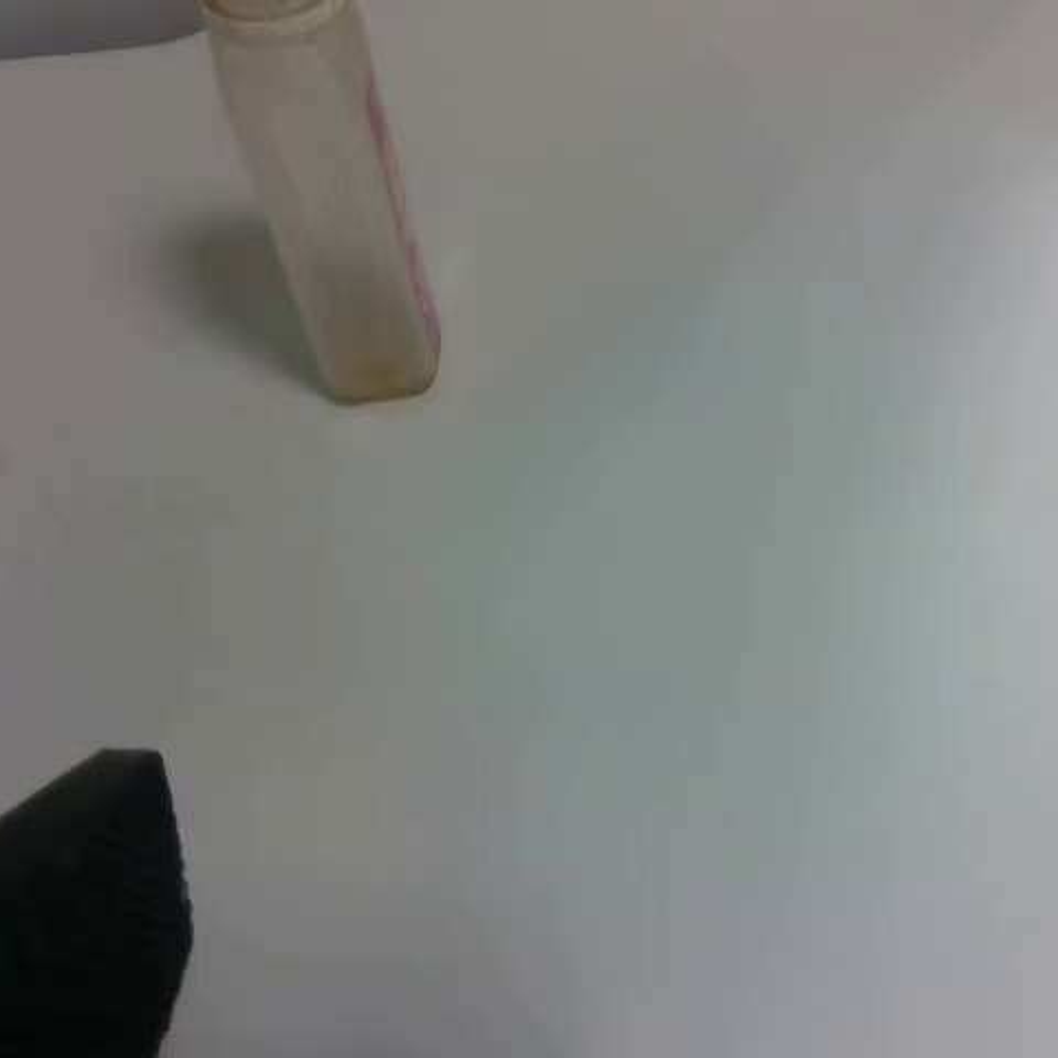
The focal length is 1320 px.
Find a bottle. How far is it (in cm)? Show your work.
Location: (336, 212)
Edge pixels: (265, 208), (399, 174)
Size in pixels = √((399 − 265)² + (208 − 174)²) = 138 px
True size ≈ 4.1 cm
Depth = focal length × true size ÷ size in pixels = 1320 × 4.1 ÷ 138 = 39.2 cm
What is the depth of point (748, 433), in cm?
44.4
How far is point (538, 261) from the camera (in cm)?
49.8
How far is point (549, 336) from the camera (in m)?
0.475
